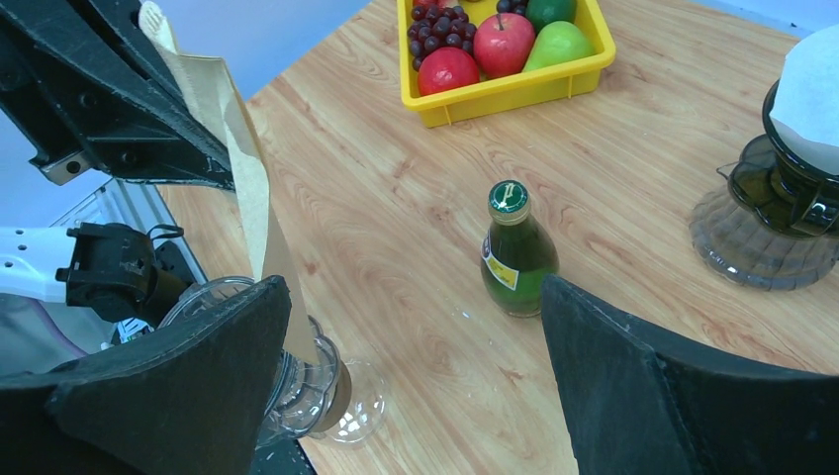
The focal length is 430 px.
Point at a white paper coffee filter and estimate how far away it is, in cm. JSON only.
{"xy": [805, 109], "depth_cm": 23.8}
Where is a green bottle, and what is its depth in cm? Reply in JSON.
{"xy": [516, 249], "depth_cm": 31.1}
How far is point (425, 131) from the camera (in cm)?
56.5
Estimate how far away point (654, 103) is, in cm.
49.0
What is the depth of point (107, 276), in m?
0.413
